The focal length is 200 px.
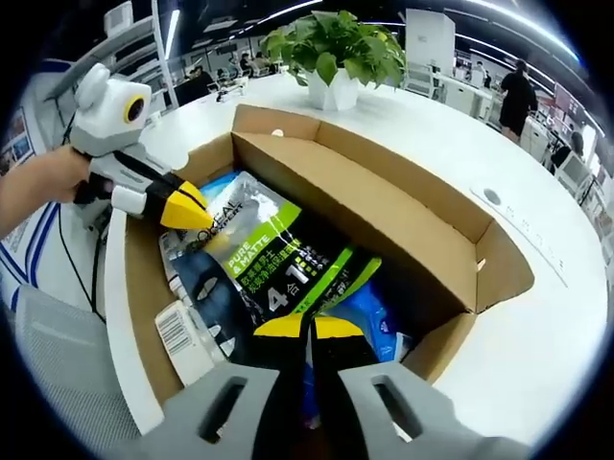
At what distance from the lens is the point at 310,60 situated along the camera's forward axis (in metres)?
0.359

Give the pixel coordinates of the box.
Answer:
[403, 225]

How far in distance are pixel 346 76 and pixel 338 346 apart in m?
0.542

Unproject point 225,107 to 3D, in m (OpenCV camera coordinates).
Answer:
(-0.334, -0.486, 0.675)

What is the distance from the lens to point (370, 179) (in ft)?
0.729

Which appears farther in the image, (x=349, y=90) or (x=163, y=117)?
(x=163, y=117)

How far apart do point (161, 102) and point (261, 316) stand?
229.5 centimetres

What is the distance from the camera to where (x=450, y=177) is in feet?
0.897

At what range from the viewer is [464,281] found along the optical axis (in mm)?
91

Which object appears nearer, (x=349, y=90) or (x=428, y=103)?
(x=349, y=90)

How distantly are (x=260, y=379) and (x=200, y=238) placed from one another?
0.507 ft

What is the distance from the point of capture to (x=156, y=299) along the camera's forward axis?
0.406ft

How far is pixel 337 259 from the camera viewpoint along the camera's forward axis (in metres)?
0.136

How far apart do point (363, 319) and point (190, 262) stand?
0.146 m

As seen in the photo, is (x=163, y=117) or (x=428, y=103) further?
(x=163, y=117)

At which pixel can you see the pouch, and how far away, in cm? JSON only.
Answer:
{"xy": [273, 264], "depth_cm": 14.2}

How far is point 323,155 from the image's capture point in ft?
0.808

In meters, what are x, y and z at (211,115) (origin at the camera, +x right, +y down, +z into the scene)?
(-0.369, -0.427, 0.629)

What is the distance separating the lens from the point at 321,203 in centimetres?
14.1
